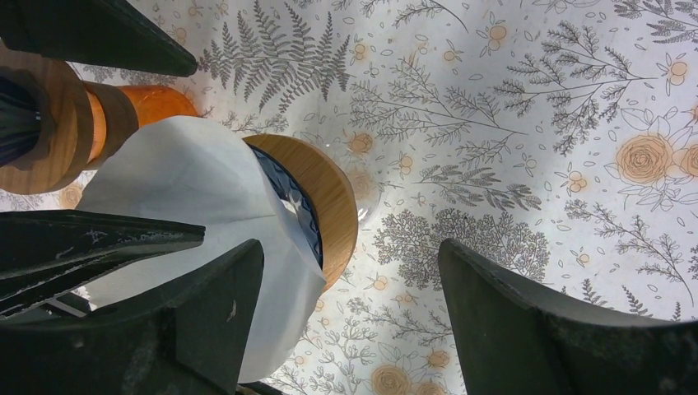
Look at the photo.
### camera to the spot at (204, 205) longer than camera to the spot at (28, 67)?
No

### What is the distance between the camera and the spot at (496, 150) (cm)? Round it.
About 31 cm

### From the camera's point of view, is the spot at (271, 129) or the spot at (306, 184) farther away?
The spot at (271, 129)

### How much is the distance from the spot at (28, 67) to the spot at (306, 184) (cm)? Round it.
About 20 cm

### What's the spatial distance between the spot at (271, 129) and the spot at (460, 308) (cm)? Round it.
About 28 cm

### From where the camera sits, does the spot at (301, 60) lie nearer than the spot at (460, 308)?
No

